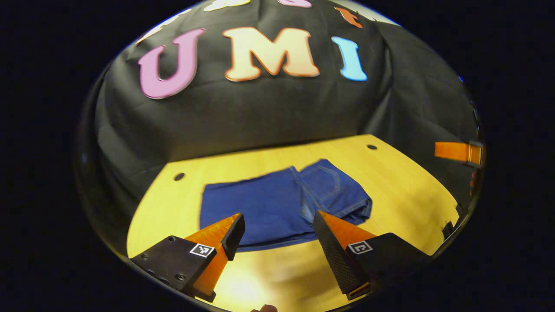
<question>Depth-wise, the spot at pixel [233, 181] or the spot at pixel [263, 245]: which comes first? Format: JSON</question>
<answer>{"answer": "spot at pixel [263, 245]"}</answer>
<question>How far is the spot at pixel [190, 161] from where the picture was taken in metres? Format: JSON</question>
<answer>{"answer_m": 0.522}</answer>
<question>Could you estimate how far the spot at pixel [340, 80] is from the camera in metres? Format: JSON</question>
<answer>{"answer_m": 0.434}</answer>
<question>How far back from the lens is the spot at pixel [282, 247] in metres? Format: JSON</question>
<answer>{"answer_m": 0.215}</answer>
<question>Give me the range from the camera to the spot at pixel [375, 98]. Measure in metres. Format: JSON</question>
<answer>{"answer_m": 0.490}</answer>
<question>Along the viewing direction, how far away is the spot at pixel [319, 81] in metres? Format: JSON</question>
<answer>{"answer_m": 0.432}</answer>
